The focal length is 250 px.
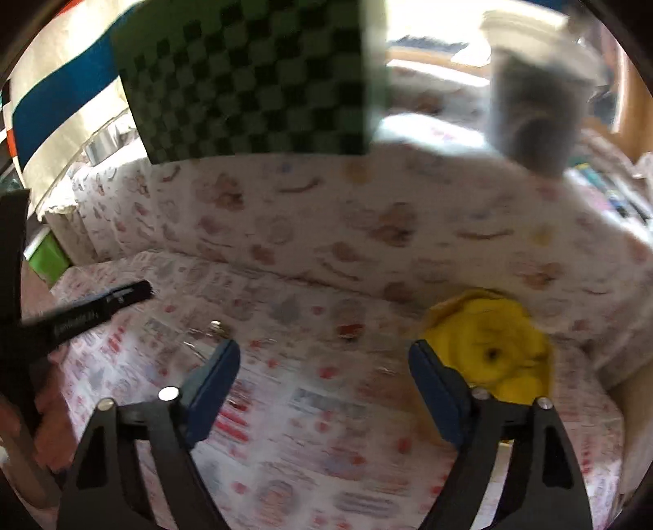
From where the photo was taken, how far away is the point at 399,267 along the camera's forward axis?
0.188m

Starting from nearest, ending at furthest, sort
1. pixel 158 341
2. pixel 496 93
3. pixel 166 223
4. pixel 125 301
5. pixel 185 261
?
pixel 496 93 < pixel 125 301 < pixel 158 341 < pixel 166 223 < pixel 185 261

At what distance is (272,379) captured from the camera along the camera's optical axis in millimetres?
180

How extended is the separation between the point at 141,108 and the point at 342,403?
262mm

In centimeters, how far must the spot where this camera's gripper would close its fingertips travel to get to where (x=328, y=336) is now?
7.6

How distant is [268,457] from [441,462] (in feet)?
0.401

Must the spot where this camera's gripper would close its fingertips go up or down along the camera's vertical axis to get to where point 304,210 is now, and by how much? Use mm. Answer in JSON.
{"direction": "up", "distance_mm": 83}

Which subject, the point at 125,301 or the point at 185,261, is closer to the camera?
the point at 125,301

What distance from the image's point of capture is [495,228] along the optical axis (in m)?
0.134

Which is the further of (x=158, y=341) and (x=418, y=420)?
(x=158, y=341)

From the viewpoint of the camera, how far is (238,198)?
18.7cm

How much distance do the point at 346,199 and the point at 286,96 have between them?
80mm

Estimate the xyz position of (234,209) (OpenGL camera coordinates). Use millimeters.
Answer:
(-78, 55, -198)

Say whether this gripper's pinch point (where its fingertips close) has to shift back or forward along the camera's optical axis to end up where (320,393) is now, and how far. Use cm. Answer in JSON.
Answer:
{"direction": "forward", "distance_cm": 4.2}

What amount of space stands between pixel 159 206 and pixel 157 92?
0.508 feet

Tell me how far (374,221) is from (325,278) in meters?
0.084

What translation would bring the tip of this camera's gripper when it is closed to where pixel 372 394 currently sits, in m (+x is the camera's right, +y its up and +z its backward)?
(0.033, -0.052, -0.038)

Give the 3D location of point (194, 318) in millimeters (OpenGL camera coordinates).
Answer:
(-126, -42, -217)

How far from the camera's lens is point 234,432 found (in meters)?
0.150

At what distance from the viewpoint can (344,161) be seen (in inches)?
5.44

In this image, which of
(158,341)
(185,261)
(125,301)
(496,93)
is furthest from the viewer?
(185,261)

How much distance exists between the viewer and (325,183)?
15.5 centimetres

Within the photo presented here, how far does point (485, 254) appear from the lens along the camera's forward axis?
151 mm

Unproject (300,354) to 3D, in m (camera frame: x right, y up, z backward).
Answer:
(-0.020, -0.064, -0.195)

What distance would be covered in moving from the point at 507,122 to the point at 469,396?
155mm

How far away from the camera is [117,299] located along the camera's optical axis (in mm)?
133
